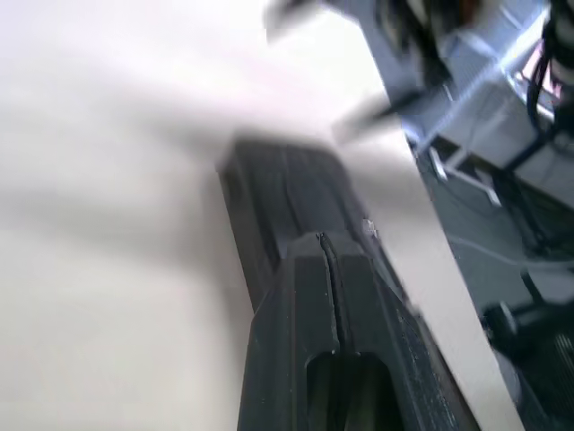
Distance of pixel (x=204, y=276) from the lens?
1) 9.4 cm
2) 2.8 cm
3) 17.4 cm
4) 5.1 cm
3)
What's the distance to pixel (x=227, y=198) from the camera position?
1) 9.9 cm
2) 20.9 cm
2)
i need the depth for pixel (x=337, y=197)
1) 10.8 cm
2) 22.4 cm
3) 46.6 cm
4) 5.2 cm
2)
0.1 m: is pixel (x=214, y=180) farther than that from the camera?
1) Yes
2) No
1)
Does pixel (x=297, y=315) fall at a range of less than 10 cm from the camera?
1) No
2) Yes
2)
